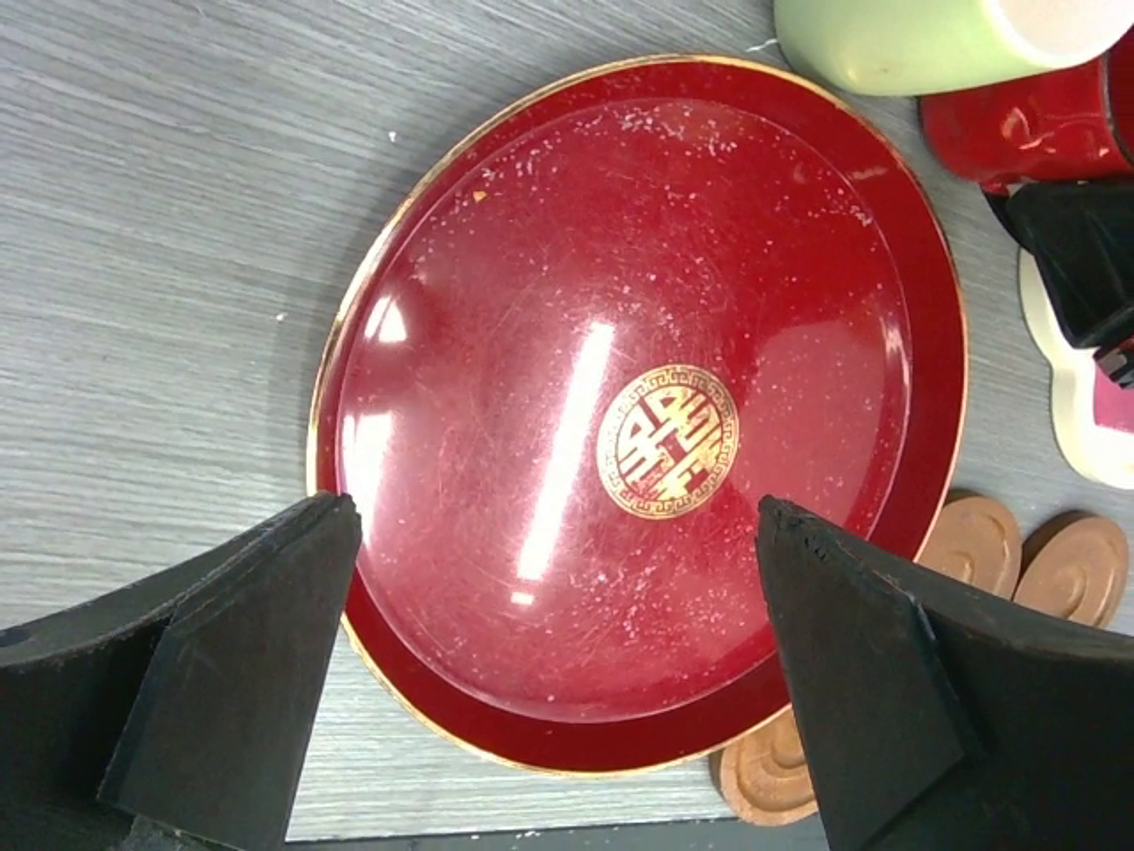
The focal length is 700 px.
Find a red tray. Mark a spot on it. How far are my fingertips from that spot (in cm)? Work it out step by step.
Where the fingertips would meet: pixel (552, 514), depth ~ 14.9 cm
Red tray: pixel (663, 302), depth ~ 28.8 cm
Ahead = object depth - fingertip depth = 28.8 - 14.9 = 13.9 cm
Right of the fingertips ~ 4.3 cm
Down from the fingertips ~ -7.1 cm
Total distance = sqrt(ahead**2 + right**2 + down**2) = sqrt(13.9**2 + 4.3**2 + (-7.1)**2) = 16.2 cm
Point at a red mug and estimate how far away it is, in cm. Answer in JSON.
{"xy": [1060, 124], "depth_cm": 26.5}
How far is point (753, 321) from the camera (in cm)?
30.6
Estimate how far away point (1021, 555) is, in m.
0.422
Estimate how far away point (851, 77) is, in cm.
25.7
